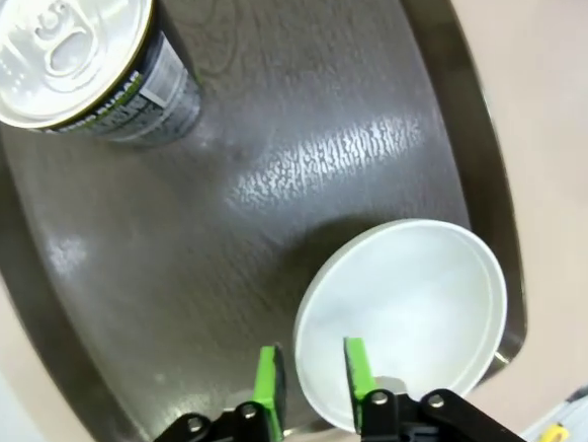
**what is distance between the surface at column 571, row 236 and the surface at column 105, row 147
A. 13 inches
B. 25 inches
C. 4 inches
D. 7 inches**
A. 13 inches

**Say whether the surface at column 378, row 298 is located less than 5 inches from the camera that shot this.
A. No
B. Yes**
A. No

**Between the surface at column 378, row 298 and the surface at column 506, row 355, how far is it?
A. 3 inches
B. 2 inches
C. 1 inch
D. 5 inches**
D. 5 inches

